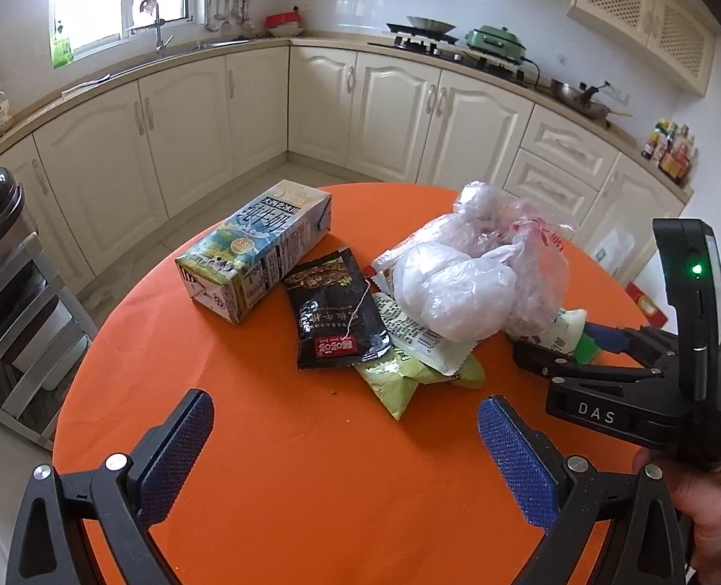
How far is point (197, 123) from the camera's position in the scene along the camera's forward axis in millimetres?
1120

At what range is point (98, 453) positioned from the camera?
0.152m

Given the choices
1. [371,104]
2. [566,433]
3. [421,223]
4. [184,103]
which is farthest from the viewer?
[371,104]

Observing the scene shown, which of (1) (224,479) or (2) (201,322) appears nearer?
(1) (224,479)

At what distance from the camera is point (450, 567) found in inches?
5.58

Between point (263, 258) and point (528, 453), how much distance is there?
0.220 m

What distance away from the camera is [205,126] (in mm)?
1169

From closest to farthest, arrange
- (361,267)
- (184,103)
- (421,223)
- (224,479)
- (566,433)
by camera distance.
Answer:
(224,479) → (566,433) → (361,267) → (421,223) → (184,103)

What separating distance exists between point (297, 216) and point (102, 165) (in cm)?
111.3

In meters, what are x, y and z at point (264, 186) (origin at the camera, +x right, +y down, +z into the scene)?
(-0.507, -0.574, 1.597)

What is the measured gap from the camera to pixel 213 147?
4.210ft

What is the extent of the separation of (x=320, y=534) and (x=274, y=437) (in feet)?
0.238

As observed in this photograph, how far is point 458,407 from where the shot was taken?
8.71 inches

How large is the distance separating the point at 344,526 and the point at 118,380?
201mm

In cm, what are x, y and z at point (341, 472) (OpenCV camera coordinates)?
(-1.1, 11.6, 18.2)

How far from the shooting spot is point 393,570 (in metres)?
0.141

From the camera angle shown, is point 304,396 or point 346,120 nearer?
point 304,396

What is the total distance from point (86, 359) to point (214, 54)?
1.376 meters

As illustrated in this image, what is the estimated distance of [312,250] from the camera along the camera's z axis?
30.8cm

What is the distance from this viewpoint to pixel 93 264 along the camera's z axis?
3.144 ft

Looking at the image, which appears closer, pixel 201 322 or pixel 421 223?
pixel 201 322

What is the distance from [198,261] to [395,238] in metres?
0.201

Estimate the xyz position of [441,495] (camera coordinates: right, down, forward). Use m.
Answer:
(0.056, 0.134, 0.177)
